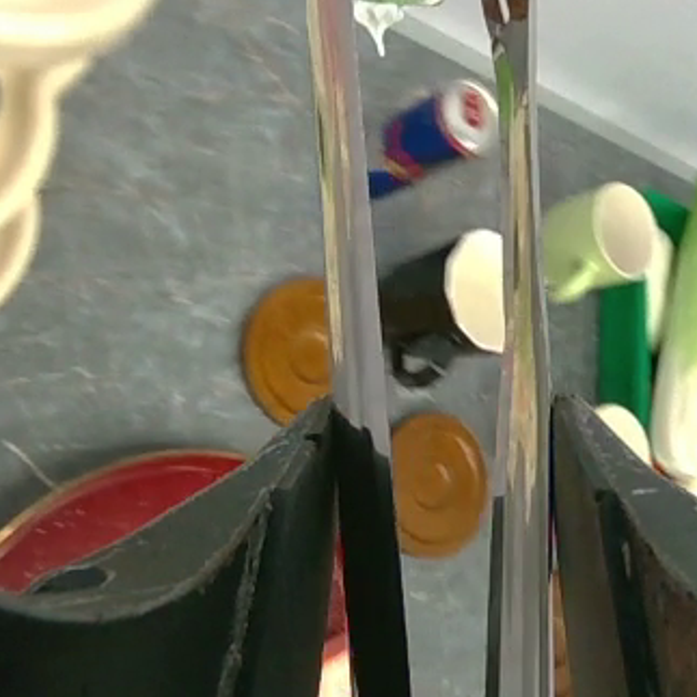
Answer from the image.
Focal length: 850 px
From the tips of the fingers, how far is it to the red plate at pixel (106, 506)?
about 40.9 centimeters

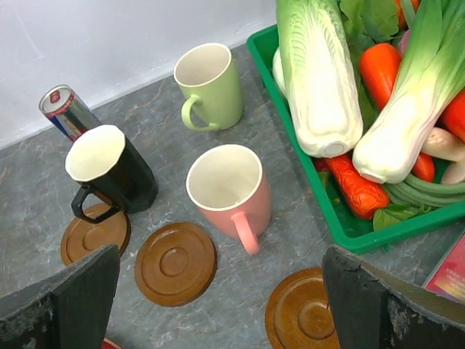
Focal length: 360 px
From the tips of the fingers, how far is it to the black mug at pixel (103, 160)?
about 32.5 centimeters

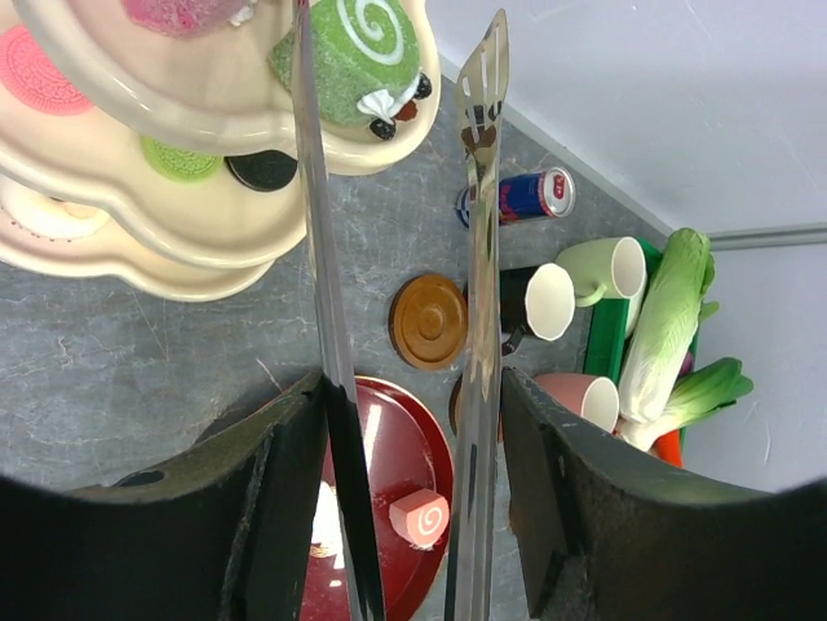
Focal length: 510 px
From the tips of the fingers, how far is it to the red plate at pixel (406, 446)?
about 44.0 centimeters

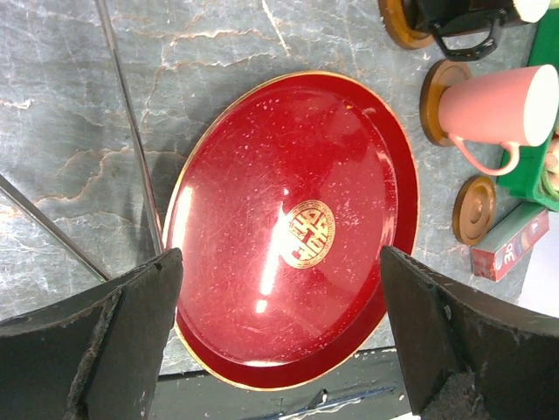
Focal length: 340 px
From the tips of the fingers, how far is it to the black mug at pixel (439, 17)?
about 31.5 centimeters

